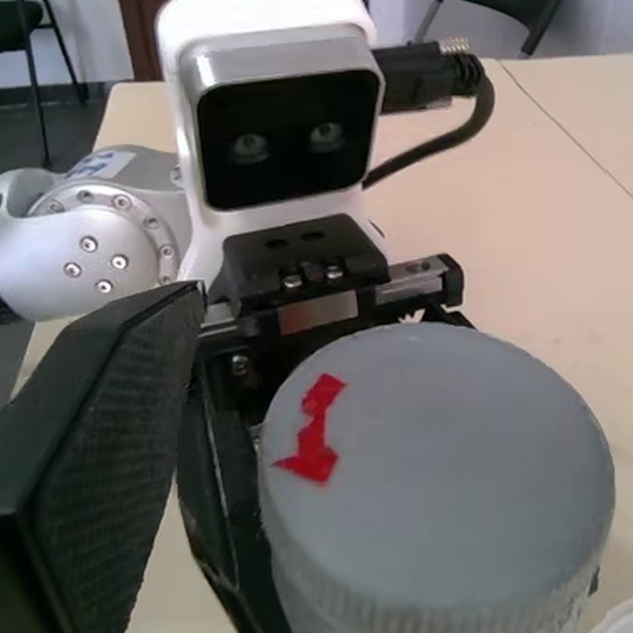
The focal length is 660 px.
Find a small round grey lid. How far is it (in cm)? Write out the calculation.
Position in the image: (456, 523)
Endpoints: (260, 483), (612, 483)
Size in pixels = 612 - 260 = 352 px
Physical size ≈ 4.5 cm
Depth = focal length · physical size / size in pixels = 660 · 4.5 / 352 = 8.4 cm
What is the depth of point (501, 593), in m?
0.070
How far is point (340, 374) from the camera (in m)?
0.095
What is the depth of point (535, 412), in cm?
9.2
